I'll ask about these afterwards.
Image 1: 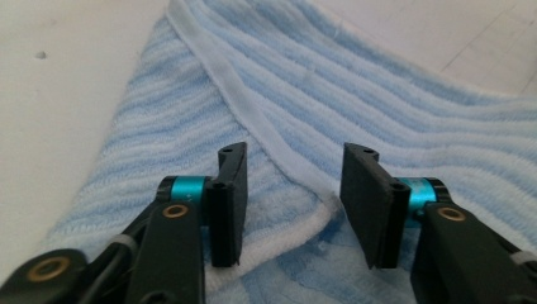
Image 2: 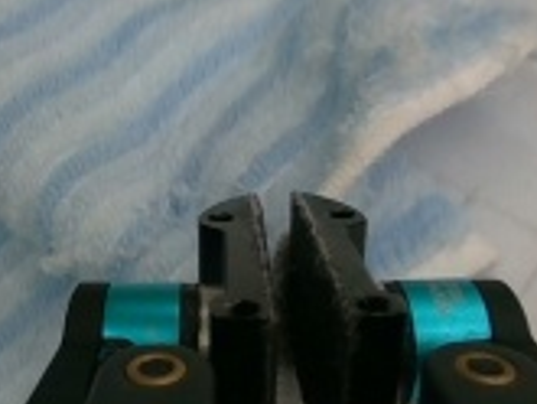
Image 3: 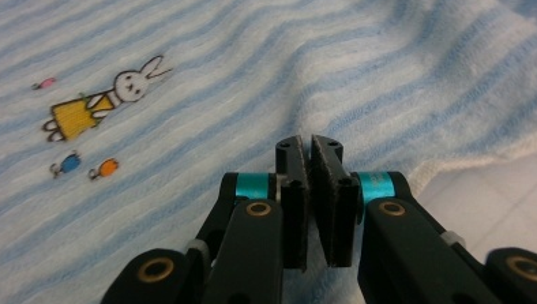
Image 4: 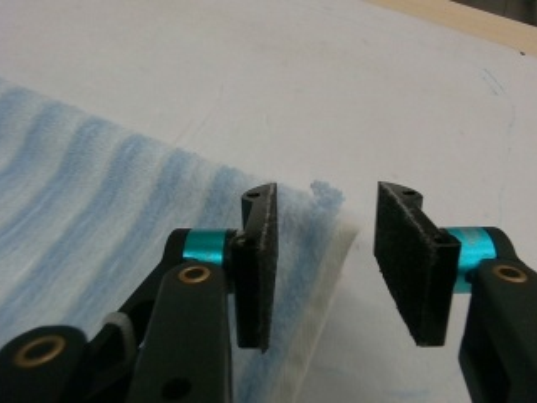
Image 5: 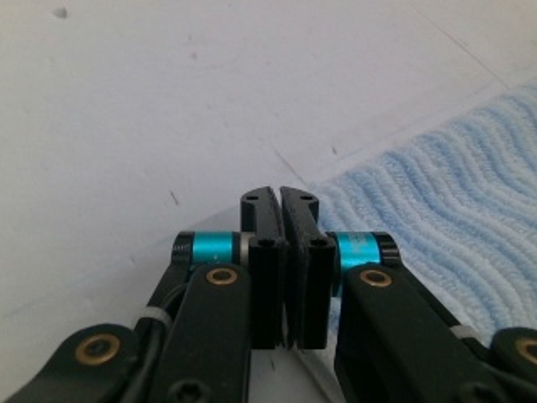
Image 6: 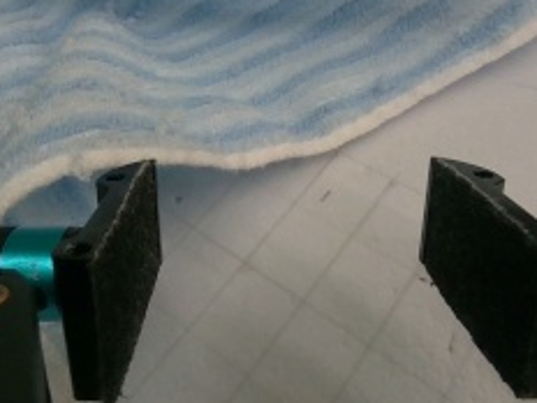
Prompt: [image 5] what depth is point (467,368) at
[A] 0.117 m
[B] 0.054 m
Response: B

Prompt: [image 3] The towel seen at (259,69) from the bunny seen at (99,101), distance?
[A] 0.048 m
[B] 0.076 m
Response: B

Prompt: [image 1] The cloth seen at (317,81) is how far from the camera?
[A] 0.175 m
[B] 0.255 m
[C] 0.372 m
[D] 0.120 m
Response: A

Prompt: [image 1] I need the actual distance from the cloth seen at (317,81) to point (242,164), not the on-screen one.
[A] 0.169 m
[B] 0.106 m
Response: B

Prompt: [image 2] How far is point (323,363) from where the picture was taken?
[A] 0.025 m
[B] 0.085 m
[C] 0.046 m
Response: B

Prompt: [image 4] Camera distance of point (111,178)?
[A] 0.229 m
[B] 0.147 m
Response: B

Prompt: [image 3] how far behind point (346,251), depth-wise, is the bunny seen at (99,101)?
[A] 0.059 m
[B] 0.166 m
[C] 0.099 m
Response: A

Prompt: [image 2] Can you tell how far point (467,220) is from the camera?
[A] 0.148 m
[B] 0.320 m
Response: A

